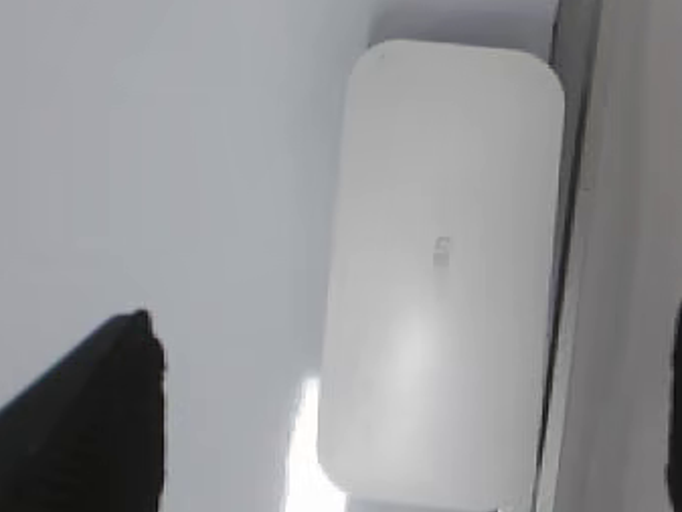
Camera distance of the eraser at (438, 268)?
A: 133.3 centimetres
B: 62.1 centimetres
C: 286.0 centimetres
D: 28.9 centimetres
D

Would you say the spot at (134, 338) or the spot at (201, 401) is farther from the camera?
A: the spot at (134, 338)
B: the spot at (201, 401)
B

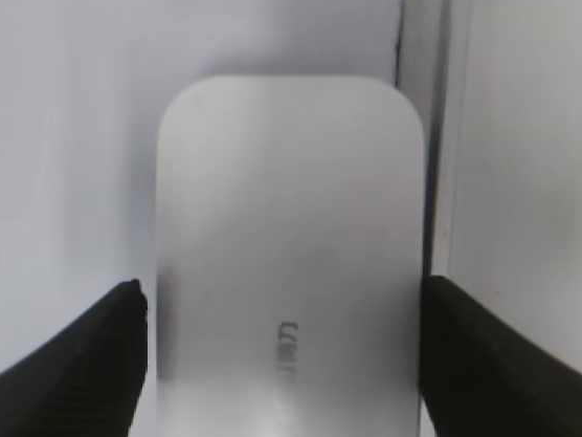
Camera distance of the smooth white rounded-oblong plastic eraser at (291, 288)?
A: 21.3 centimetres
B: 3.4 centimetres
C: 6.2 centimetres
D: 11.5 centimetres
D

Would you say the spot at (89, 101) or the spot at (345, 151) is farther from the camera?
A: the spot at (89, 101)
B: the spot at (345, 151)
A

